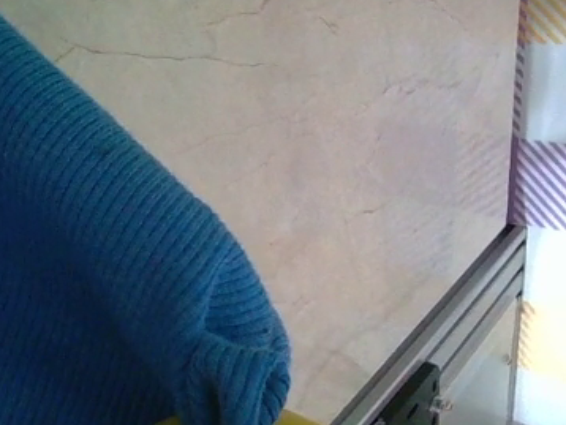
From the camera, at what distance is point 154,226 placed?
0.086 metres

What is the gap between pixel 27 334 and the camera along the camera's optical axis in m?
0.103

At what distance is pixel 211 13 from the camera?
22.7cm

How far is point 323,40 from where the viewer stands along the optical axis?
28.8 centimetres

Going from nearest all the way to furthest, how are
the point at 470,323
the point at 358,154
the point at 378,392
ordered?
the point at 358,154, the point at 378,392, the point at 470,323

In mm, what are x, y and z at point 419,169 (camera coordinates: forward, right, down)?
(400, 86, -27)

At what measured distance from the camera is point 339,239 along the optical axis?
33.6 centimetres

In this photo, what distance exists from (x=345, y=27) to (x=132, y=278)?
9.54 inches

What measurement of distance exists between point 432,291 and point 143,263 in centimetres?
39.9

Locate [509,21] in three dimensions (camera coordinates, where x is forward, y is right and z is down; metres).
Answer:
(0.481, 0.171, -0.145)

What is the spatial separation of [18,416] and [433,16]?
33.9 cm

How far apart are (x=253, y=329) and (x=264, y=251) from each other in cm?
19.6

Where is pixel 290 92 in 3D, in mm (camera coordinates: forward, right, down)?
(275, 3, -53)

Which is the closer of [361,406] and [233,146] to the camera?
[233,146]

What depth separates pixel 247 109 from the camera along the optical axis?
0.254 m

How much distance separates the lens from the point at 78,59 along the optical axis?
18.5 cm

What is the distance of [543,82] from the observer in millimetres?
562

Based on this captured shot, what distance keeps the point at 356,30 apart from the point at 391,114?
2.49 inches

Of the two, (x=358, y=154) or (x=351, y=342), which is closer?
(x=358, y=154)

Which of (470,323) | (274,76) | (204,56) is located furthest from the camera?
(470,323)

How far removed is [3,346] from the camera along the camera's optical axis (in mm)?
103
